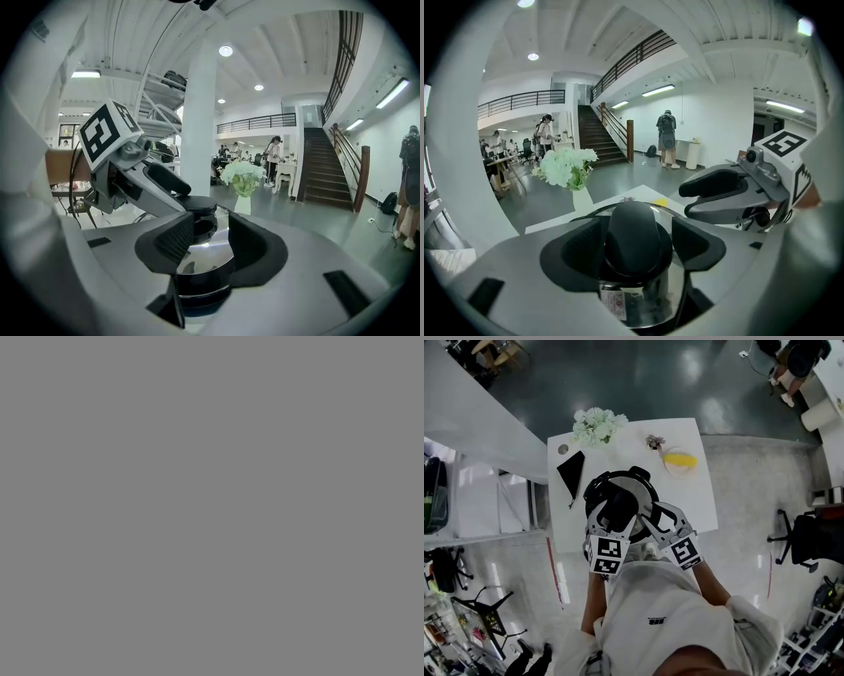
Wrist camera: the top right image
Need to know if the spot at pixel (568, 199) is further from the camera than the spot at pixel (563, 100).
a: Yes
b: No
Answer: b: No
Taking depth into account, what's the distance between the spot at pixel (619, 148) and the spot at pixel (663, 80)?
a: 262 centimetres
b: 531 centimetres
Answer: a: 262 centimetres
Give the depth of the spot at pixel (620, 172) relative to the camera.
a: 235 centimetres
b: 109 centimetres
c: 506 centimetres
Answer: a: 235 centimetres
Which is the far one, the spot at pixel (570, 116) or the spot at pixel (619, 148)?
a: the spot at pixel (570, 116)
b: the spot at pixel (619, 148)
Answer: b: the spot at pixel (619, 148)
